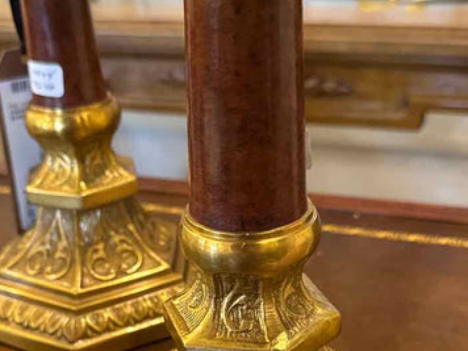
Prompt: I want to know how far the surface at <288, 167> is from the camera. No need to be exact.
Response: 41 centimeters

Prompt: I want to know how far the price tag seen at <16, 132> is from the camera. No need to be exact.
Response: 60 centimeters

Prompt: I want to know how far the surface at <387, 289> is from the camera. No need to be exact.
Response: 60 centimeters

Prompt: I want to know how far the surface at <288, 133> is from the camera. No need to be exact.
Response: 41 centimeters

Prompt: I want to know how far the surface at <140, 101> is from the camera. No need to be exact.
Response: 86 centimeters

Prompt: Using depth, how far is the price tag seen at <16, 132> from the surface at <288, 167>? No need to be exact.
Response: 22 centimeters

